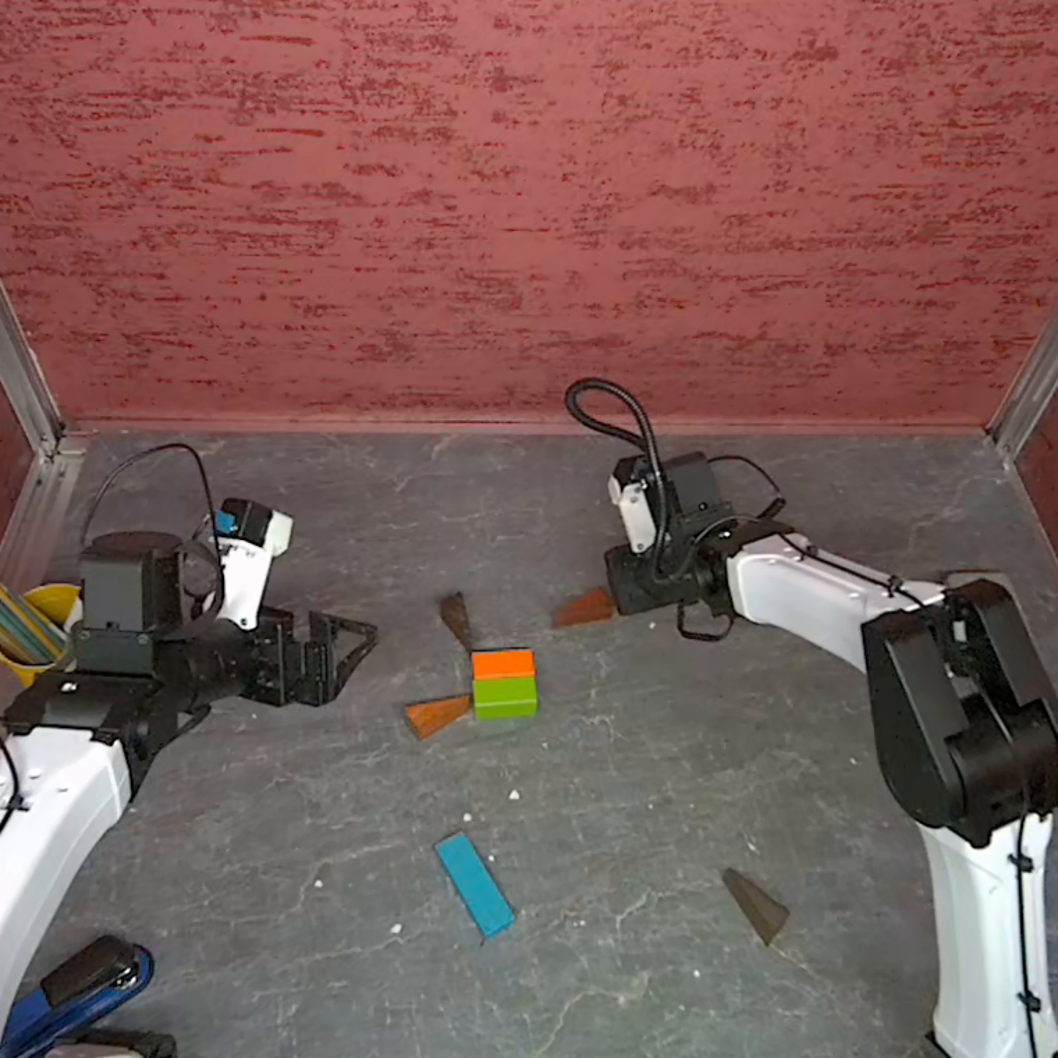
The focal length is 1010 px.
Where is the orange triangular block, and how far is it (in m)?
(426, 719), 0.960 m
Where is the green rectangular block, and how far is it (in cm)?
(492, 698), 96.8 cm
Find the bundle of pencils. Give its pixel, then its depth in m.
(14, 618), 0.891 m
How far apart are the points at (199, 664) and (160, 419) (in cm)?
65.3
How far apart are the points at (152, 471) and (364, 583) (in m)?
0.30
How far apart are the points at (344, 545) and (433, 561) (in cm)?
10.1
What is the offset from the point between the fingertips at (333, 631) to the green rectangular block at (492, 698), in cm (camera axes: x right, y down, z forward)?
13.1, 7.9, 14.3
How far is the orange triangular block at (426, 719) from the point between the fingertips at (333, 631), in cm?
18.0
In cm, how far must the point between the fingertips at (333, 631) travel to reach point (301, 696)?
9.6
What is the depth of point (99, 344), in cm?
117.0
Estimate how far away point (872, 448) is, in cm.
123.1
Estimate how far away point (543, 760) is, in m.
0.96
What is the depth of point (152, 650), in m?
0.64
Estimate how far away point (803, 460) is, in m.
1.21
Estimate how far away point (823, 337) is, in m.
1.16
